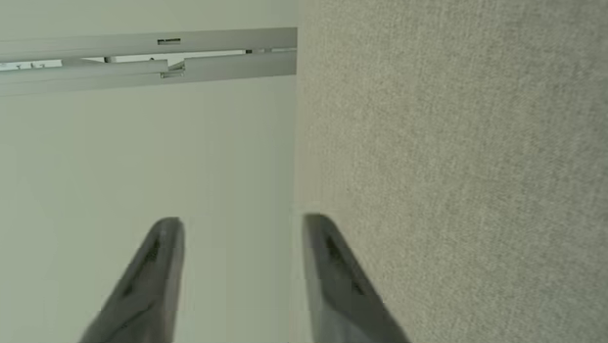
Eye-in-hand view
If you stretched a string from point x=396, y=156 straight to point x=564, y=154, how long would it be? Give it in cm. The distance is about 10.1 cm.
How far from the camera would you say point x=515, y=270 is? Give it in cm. Looks like 18.4 cm.
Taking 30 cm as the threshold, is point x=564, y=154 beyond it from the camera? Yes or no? No
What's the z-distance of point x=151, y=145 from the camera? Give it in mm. Roughly 785 mm.
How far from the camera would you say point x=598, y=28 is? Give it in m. Approximately 0.146 m.
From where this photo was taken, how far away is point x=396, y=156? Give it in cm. Estimated at 25.6 cm.
